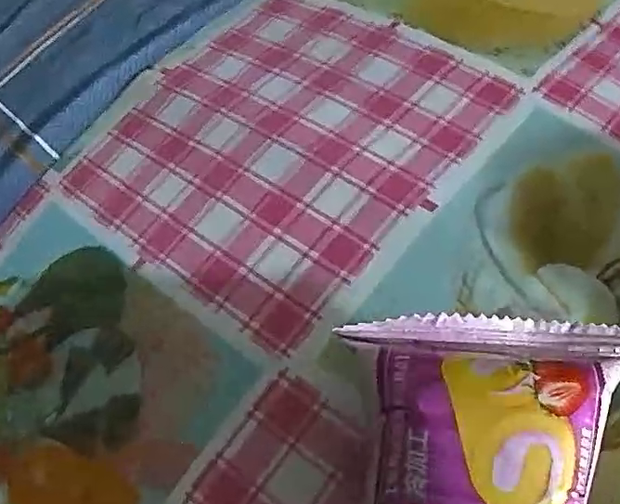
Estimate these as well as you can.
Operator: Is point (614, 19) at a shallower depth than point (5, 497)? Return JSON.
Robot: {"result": false}
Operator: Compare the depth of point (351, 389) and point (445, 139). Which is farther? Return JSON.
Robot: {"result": "point (445, 139)"}
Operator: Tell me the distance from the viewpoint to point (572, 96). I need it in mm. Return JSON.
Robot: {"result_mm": 183}
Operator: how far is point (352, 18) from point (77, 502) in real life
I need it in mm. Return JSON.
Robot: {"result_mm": 197}
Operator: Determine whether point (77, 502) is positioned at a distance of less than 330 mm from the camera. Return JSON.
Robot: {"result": true}
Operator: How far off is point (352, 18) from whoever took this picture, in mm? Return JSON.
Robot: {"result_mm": 222}
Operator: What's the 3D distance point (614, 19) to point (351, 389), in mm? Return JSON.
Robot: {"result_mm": 190}
